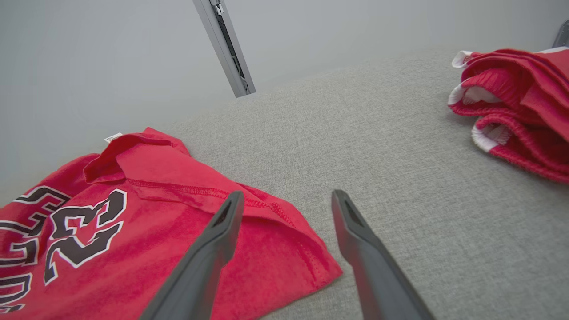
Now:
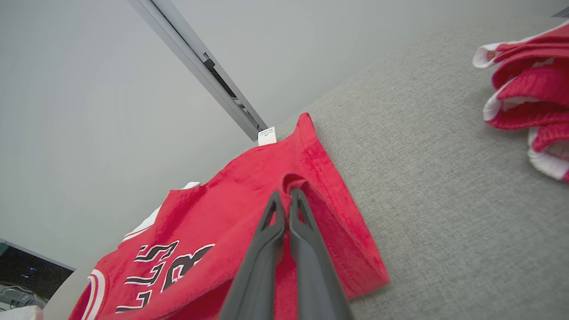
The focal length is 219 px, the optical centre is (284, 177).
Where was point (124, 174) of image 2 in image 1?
[92, 96]
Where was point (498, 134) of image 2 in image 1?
[454, 120]
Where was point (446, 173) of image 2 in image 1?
[409, 137]
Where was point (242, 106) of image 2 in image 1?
[238, 64]
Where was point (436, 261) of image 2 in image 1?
[387, 189]
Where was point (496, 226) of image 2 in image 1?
[436, 173]
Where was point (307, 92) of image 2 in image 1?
[303, 72]
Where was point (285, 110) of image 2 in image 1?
[278, 82]
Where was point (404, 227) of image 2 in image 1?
[369, 166]
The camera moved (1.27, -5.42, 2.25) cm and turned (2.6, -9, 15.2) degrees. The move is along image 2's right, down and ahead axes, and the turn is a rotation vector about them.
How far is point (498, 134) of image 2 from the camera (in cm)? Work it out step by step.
Same point in image 1: (454, 120)
Lens distortion: too large to triangulate
Estimated depth ≈ 14.5 cm
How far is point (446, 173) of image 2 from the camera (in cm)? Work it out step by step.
Same point in image 1: (409, 137)
Lens distortion: small
With the camera's turn undone = (409, 137) rotated by (-2.6, 9, -15.2) degrees = (442, 104)
Shift in y = 104 - 173 = -69 px
Pixels from centre = 104 - 177 = -73 px
Depth = (focal length * move down - pixels from centre * move ahead) / shift = (219 * (-5.42) - (-73) * 2.25) / (-69) = (-1186.98 - (-164.25)) / (-69) = -1022.73 / (-69) = 14.8 cm
